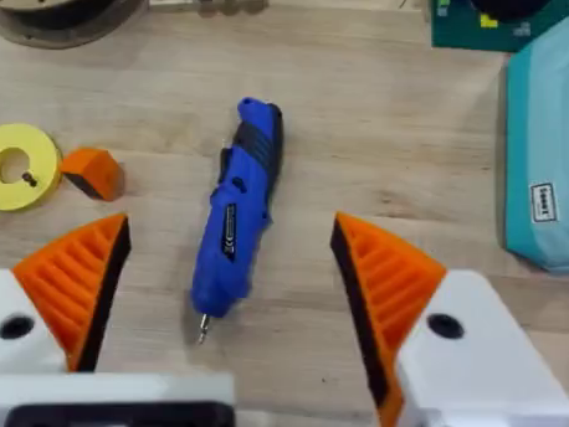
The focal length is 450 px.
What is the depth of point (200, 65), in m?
0.474
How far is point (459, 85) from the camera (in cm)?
45.9
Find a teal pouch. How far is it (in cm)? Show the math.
Position in the image: (560, 142)
Opposite edges: (552, 26), (552, 272)
Size in the image = 272 - 26 = 246 px
Real size ≈ 22.4 cm
Depth = focal length · real size / size in the image = 450 · 22.4 / 246 = 41.0 cm
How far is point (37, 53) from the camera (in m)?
0.483
